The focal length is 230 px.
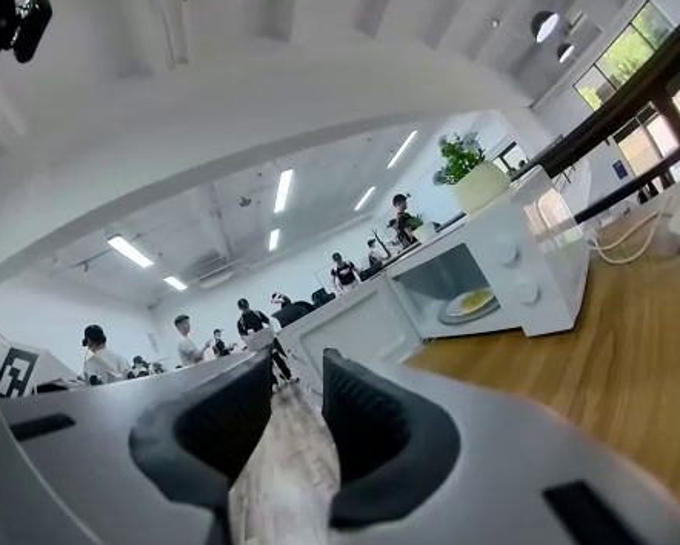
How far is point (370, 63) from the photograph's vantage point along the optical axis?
212.7cm

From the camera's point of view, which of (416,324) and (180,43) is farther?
(180,43)

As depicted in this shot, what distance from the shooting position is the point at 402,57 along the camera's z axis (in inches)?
95.28

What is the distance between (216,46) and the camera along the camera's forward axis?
142.9cm

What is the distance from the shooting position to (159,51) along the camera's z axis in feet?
3.403

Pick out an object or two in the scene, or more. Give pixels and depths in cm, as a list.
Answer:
- plate [473, 300]: 59.3 cm

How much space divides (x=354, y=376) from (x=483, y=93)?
16.194 feet

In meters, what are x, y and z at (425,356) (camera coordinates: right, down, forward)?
(0.233, 0.228, 0.626)

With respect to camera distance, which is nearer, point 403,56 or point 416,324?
point 416,324

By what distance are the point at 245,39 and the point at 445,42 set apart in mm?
3227

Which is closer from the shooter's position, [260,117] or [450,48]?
[260,117]

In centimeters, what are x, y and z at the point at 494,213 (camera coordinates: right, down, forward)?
(24.9, -8.6, 33.9)

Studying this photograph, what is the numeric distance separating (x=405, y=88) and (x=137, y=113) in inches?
108.89

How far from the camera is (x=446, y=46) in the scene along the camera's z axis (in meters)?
2.731

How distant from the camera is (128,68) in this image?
1019 millimetres

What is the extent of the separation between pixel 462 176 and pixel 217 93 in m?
1.946

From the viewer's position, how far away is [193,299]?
466.1 centimetres

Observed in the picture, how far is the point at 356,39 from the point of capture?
2.210 meters
